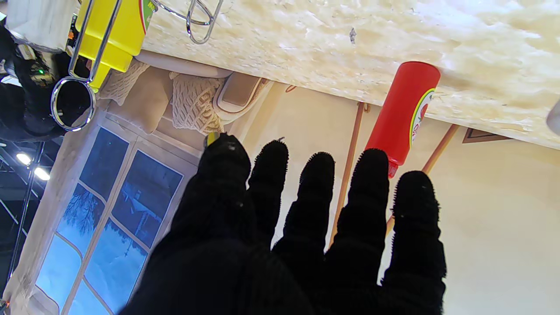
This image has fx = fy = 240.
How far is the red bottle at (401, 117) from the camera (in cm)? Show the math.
Real span ≈ 4.5 cm
Endpoints: (381, 109), (419, 125)
Span in pixels = sqrt((419 - 381)^2 + (125 - 109)^2) = 41 px
Depth = focal length * real span / span in pixels = 240 * 4.5 / 41 = 26.3 cm
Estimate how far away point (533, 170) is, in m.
0.365
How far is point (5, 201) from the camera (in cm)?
240.7
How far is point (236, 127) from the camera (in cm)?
61.3
